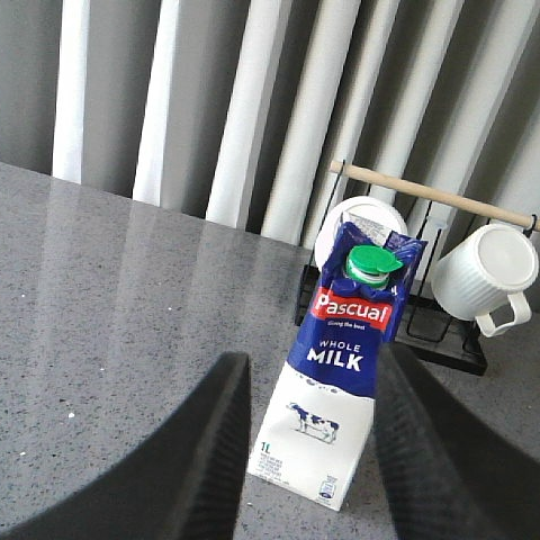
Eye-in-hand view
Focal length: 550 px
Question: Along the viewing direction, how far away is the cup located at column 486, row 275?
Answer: That's 0.556 m.

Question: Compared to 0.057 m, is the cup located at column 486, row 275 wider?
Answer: Yes.

